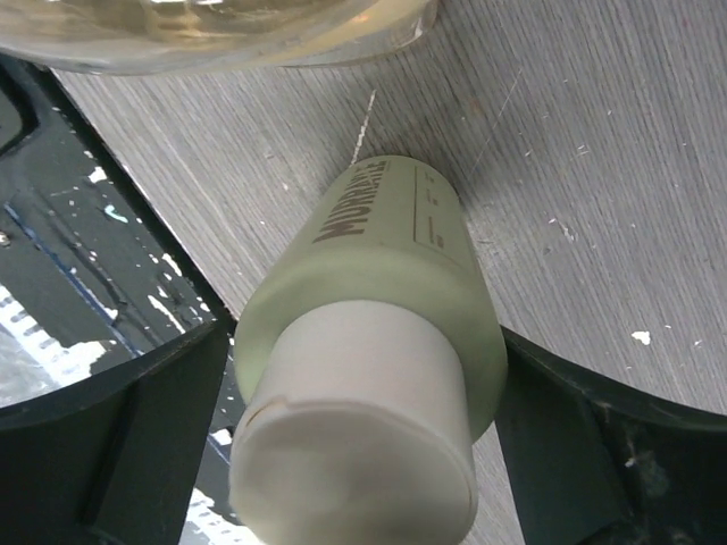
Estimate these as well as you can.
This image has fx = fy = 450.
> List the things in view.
Green bottle with white cap, black gripper jaws, clear shiny object, grey scratched surface, black paint-marked item.
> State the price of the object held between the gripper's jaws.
Can't tell from the photo.
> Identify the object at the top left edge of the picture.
It is a shiny, see-through, rounded object with a pale amber tint, only partly in view.
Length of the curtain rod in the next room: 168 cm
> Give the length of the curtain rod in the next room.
The curtain rod in the next room is 168 cm long.
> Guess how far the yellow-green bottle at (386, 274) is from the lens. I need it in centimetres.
Roughly 10 cm.
